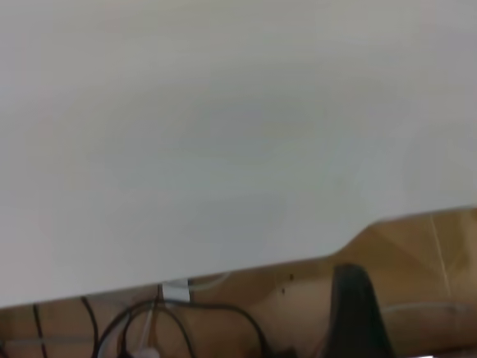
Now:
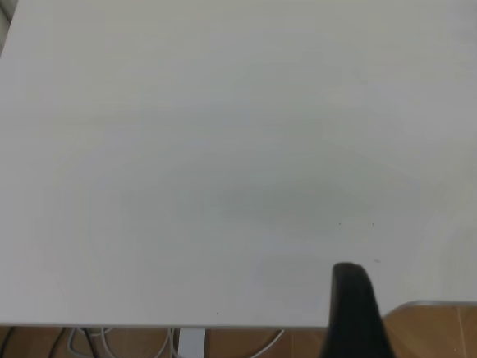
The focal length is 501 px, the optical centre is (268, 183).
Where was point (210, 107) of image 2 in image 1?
[138, 39]
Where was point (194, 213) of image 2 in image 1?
[143, 164]
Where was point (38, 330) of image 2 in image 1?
hidden
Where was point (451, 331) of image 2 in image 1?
hidden
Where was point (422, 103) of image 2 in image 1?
[370, 2]
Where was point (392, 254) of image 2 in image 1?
[355, 174]
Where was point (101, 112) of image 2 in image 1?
[15, 63]
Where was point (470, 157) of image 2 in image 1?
[426, 57]
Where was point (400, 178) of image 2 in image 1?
[355, 92]
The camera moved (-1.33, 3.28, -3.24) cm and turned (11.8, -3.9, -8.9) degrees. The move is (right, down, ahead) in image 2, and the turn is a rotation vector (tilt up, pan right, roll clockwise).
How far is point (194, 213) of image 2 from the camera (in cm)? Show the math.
In image 1: (143, 164)
Lens distortion: small
Corrected for the turn = (143, 164) rotated by (-11.8, 3.9, 8.9) degrees = (174, 251)
Shift in y = 251 − 213 = 38 px
Pixels from centre = 251 − 183 = 68 px
Depth = (focal length × move down − pixels from centre × move ahead) ÷ shift = (501 × 3.28 − 68 × (-3.24)) ÷ 38 = (1643.28 − (-220.32)) ÷ 38 = 1863.6 ÷ 38 = 49.0 cm
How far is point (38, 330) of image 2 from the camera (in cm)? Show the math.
In image 1: hidden, so can't triangulate
Depth by eye ≈ 128.2 cm
